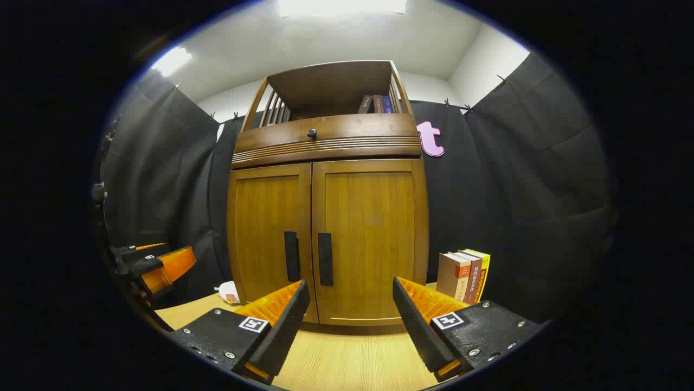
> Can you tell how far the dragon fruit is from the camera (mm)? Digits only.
not in this picture
> Give the pixel coordinates of the drawer knob.
(x=312, y=133)
